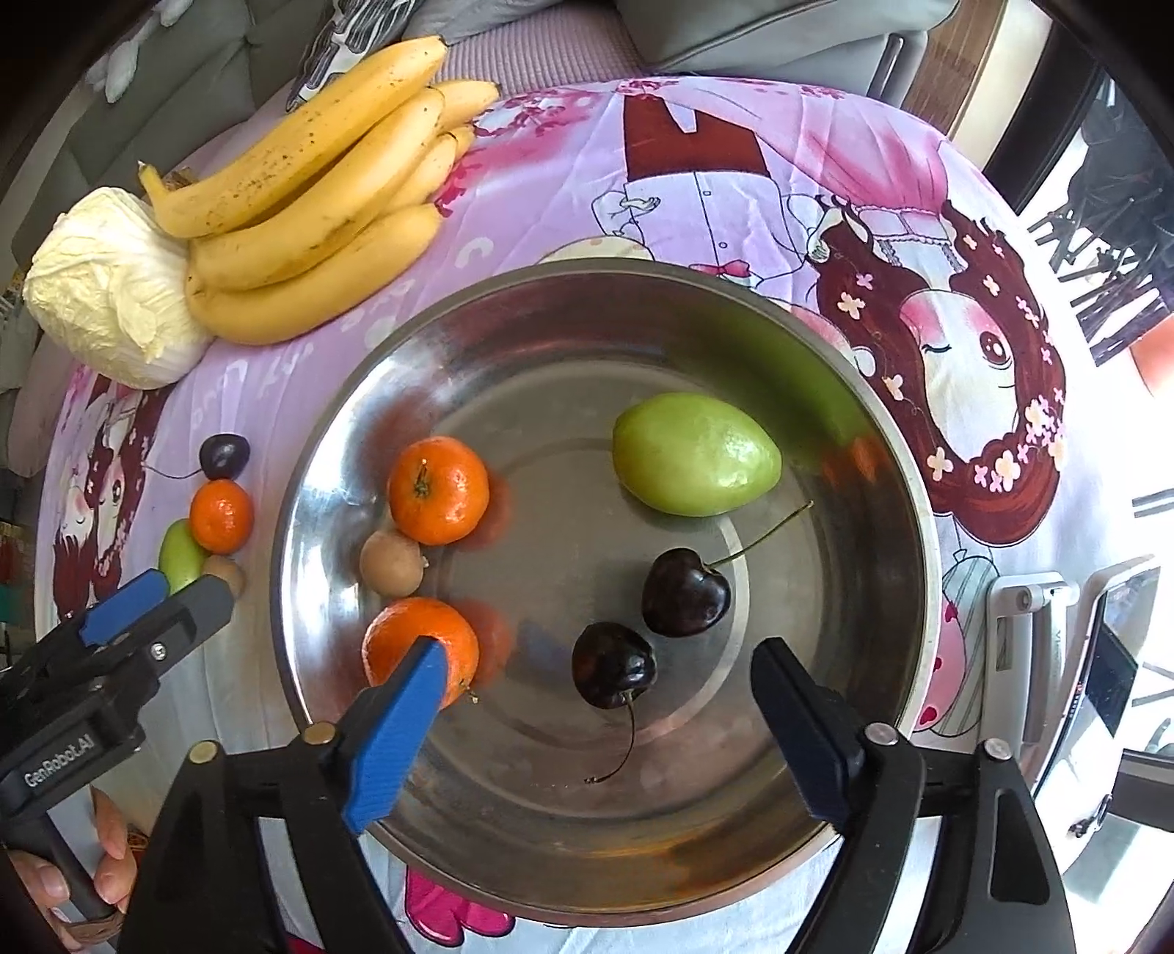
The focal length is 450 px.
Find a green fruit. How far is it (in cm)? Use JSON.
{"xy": [690, 455], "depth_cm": 12.8}
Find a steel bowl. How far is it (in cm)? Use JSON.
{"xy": [523, 365], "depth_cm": 16.9}
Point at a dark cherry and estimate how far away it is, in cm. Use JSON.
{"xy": [226, 452], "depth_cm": 17.4}
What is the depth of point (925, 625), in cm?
11.2
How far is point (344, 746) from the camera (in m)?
0.06
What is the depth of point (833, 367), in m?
0.13
